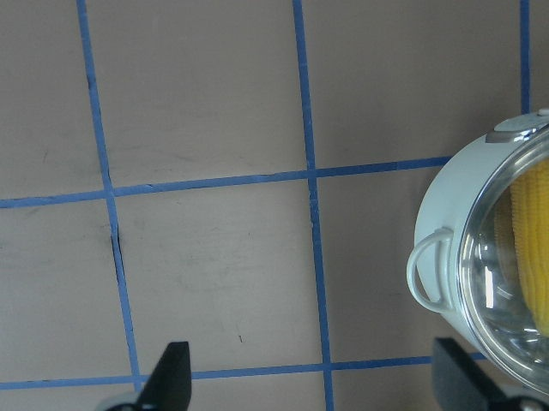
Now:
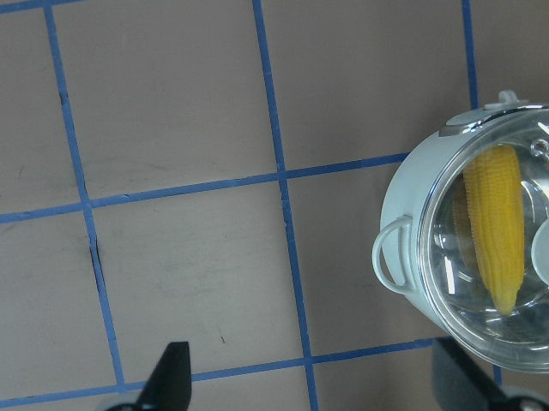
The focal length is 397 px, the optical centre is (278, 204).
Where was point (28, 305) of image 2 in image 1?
[48, 290]
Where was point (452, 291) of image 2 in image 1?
[490, 305]
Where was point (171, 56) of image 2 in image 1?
[202, 42]
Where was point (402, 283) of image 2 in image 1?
[437, 300]
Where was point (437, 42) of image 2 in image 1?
[490, 38]
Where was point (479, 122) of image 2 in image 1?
[534, 130]
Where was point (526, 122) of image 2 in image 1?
out of view
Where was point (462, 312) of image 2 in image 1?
[499, 331]
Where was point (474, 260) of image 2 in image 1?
[516, 276]
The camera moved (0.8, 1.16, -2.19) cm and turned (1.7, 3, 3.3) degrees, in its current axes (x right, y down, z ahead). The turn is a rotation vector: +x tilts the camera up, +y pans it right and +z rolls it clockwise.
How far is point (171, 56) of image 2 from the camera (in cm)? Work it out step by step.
Same point in image 1: (202, 42)
Lens distortion: small
Without the rotation = (202, 42) rotated by (-1.7, -3, -3.3) degrees = (172, 59)
Parallax in y = 59 - 56 = 3 px, too small to triangulate
Depth by eye ≈ 46.3 cm
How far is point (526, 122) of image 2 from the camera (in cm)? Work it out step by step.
Same point in image 1: out of view, so can't triangulate
Depth by eye ≈ 35.3 cm
